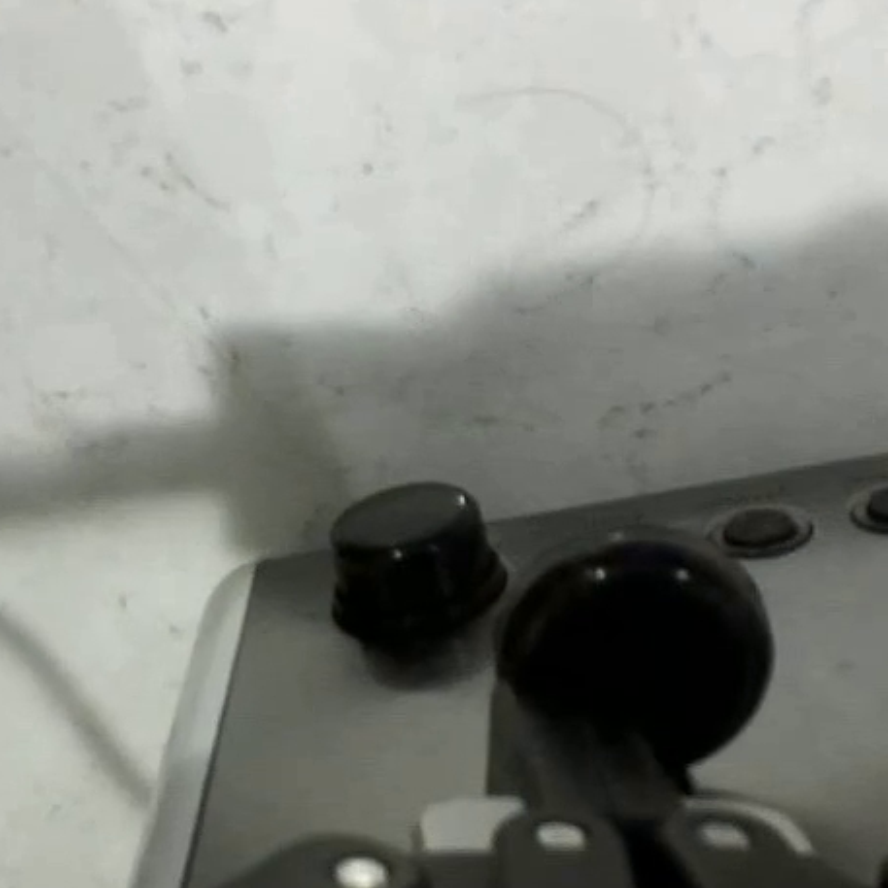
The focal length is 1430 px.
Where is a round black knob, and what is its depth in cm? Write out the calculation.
Location: (414, 556)
Edge pixels: (334, 597), (486, 532)
Size in pixels = sqrt((486 - 334)^2 + (597 - 532)^2) = 165 px
True size: about 2.6 cm
Distance from the camera = focal length * true size / size in pixels = 1430 * 2.6 / 165 = 22.5 cm
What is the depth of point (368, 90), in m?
0.243
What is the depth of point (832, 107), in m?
0.238
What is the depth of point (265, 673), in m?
0.229
